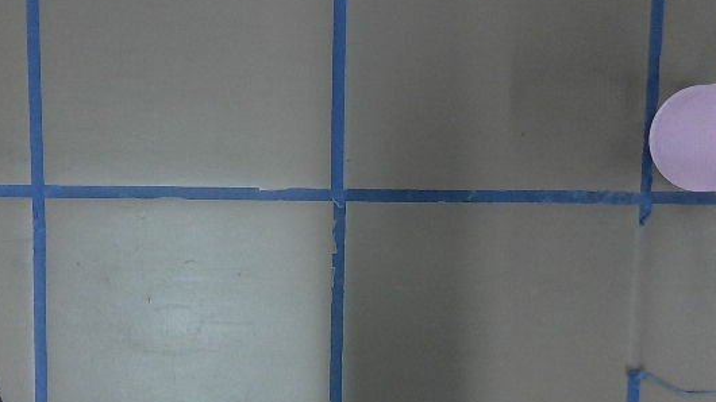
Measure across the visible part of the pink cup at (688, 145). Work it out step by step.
Real size ~ 7.7 cm
Opposite edges: (688, 88), (688, 189)
Apparent size = 189 - 88 = 101 px
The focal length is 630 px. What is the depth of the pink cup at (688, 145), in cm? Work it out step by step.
Depth = focal length * real size / apparent size = 630 * 7.7 / 101 = 48.0 cm
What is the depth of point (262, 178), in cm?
50.1
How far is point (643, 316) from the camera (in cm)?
50.3
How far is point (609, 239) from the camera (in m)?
0.499
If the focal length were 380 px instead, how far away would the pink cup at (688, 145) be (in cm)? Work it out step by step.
Depth = focal length * real size / apparent size = 380 * 7.7 / 101 = 29.0 cm
